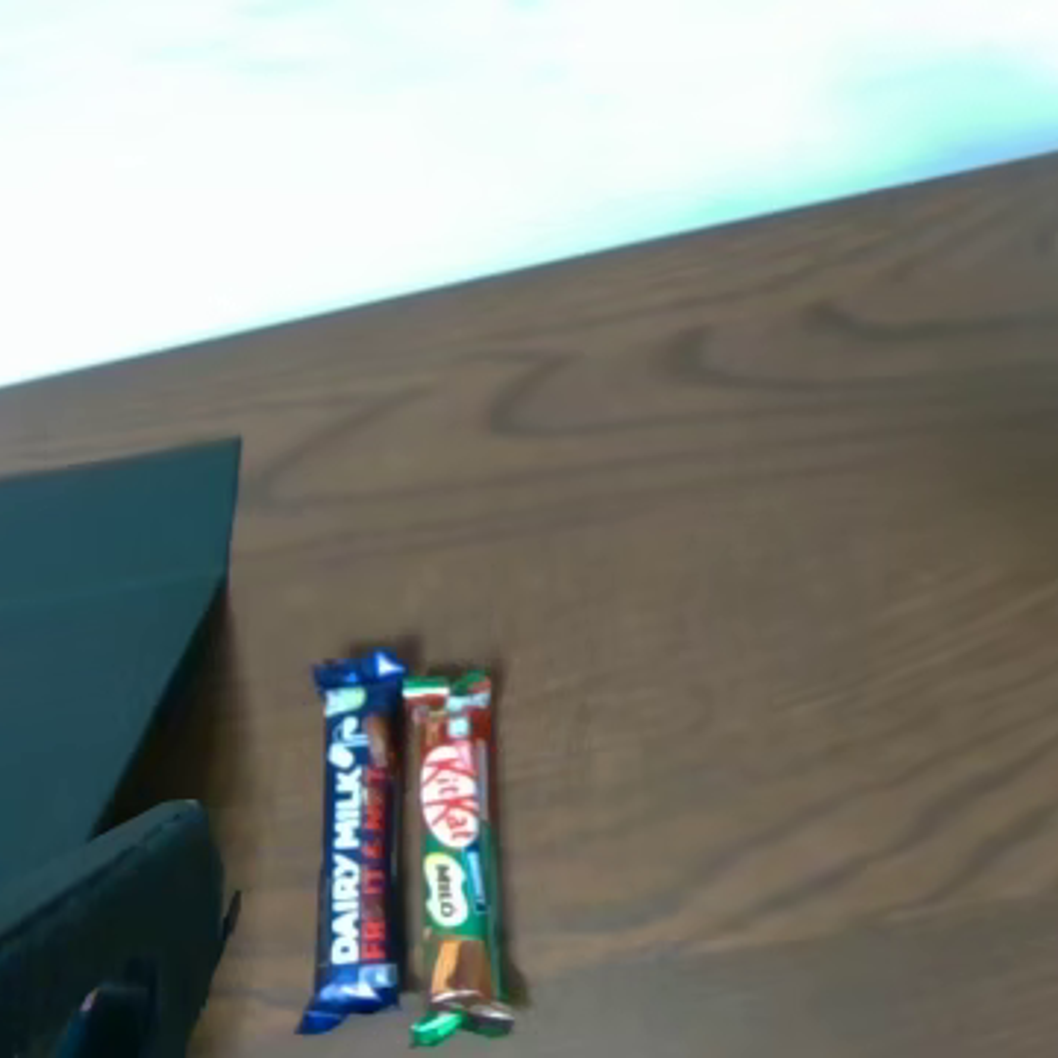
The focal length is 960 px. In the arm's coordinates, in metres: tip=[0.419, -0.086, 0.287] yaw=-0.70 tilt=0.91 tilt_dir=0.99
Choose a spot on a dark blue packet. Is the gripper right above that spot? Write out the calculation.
Dark blue packet: pixel (362, 686)
Going straight down, the gripper lands at: (794, 975)
Offset right in the image ≈ -0.178 m
Offset up in the image ≈ 0.112 m
Image right, in the arm's axes = (cos(yaw), sin(yaw)) = (cos(-0.70), sin(-0.70)) = (0.765, -0.644)
Image up, in the arm's axes = (-sin(yaw), cos(yaw)) = (0.644, 0.765)
Move = offset right · image right + offset up · image up = -0.178 · (0.765, -0.644) + 0.112 · (0.644, 0.765) = (-0.064, 0.200) m
Goal = tip + move = (0.419, -0.086) + (-0.064, 0.200) = (0.355, 0.114) m
Length of the move = √((-0.064)² + 0.200²) = 0.210 m
Lined up (within 0.02 m)? 0.210 ≥ 0.02, so no
